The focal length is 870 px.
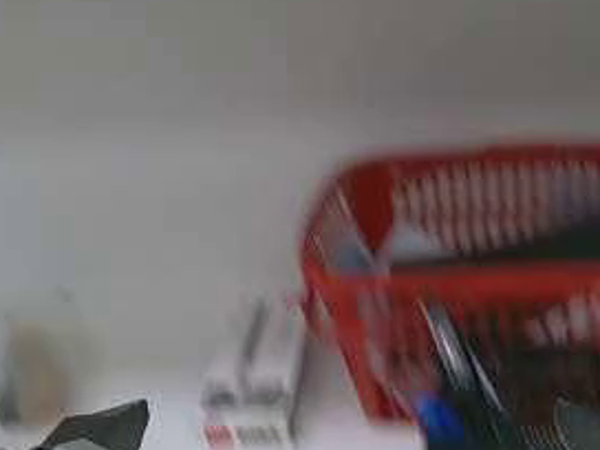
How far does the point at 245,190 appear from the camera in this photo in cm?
62.5

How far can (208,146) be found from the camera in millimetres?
615

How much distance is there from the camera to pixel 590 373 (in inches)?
14.49

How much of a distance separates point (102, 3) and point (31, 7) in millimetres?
52

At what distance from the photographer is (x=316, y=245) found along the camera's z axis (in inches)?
19.44

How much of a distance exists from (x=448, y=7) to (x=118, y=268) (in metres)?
0.321

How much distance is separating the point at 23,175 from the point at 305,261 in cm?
29.2

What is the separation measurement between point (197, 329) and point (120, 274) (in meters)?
0.091

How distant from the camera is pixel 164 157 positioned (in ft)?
2.054

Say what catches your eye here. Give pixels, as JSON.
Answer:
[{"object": "red basket", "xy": [543, 263]}]

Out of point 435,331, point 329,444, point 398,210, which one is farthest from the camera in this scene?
point 398,210

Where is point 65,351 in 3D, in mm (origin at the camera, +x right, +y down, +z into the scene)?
(-168, 91, 623)

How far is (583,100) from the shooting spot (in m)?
0.549

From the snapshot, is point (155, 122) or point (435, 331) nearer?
point (435, 331)

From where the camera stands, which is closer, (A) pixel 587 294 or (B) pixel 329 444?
(A) pixel 587 294

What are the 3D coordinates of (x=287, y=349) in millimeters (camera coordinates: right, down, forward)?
(-8, 80, 555)

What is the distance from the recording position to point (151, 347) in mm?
620

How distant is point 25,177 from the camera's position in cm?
65.8
